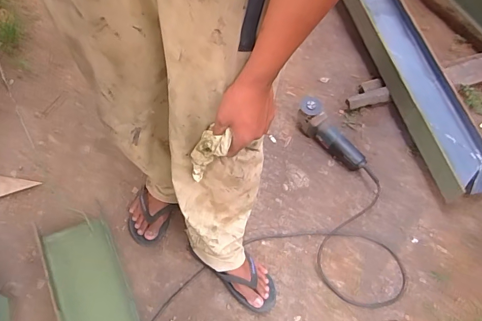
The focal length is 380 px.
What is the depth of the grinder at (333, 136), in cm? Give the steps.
Endpoints: (301, 100), (358, 170)
Real size ≈ 27.8 cm
Apparent size = √((358 − 301)² + (170 − 100)²) = 90 px
Depth = focal length × real size ÷ apparent size = 380 × 27.8 ÷ 90 = 117.4 cm
